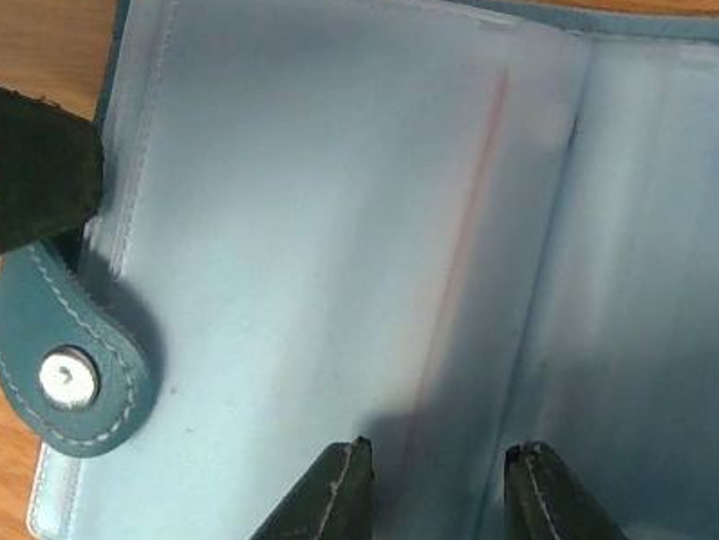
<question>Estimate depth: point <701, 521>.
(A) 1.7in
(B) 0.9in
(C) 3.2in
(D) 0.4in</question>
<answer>(C)</answer>
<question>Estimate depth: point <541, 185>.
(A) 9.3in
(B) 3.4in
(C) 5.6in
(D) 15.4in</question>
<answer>(B)</answer>
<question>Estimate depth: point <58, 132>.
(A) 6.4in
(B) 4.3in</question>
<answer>(B)</answer>
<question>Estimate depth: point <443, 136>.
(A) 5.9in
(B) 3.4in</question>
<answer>(B)</answer>
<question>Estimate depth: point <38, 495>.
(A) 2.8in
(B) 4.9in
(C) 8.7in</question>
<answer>(B)</answer>
